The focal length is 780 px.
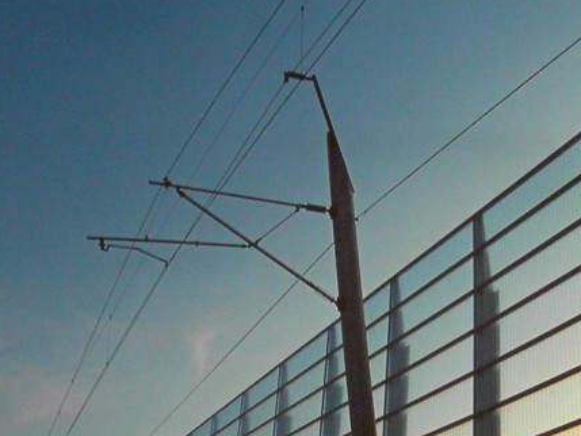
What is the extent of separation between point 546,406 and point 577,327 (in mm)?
1217

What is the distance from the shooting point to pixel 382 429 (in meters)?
15.3

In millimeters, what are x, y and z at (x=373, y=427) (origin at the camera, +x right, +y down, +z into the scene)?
(1110, 2812, 10183)

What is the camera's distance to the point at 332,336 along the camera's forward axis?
2061cm

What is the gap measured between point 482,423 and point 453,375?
146 centimetres

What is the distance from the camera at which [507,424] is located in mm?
11424

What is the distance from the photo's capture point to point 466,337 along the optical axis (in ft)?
43.5

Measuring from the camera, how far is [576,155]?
11.6 meters

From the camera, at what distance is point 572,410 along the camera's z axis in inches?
391

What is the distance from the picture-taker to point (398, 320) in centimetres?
1614

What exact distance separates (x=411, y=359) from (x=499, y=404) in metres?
3.47

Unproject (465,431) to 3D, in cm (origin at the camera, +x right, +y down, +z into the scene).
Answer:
(289, 353, 1244)

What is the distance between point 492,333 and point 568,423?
8.83ft

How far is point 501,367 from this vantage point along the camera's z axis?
39.3 ft

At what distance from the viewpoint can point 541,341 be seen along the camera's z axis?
11.1 metres

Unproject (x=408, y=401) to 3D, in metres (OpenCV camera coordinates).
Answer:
(2.28, 3.56, 14.68)
